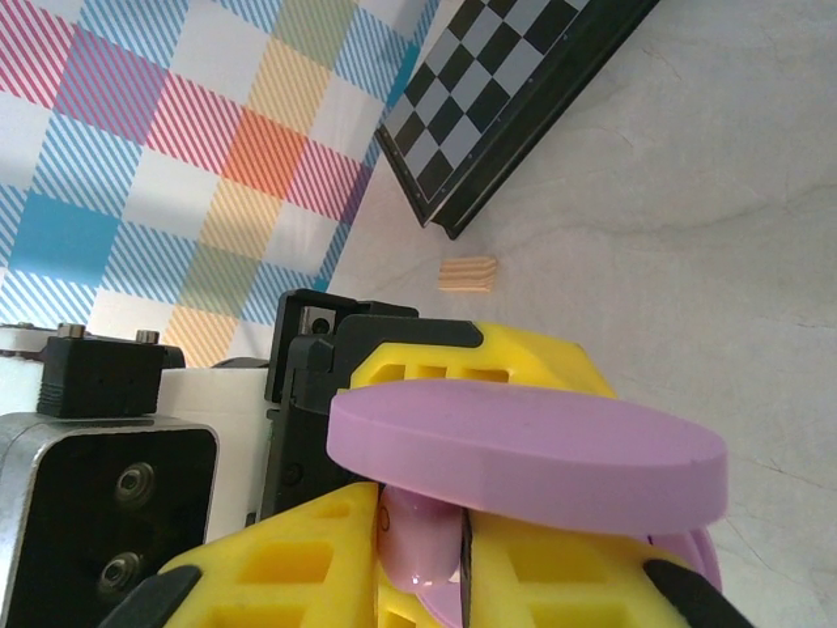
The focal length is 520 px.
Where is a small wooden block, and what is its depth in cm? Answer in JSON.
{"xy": [467, 272], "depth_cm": 47.6}
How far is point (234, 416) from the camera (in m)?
0.144
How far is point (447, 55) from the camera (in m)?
0.524
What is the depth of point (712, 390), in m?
0.308
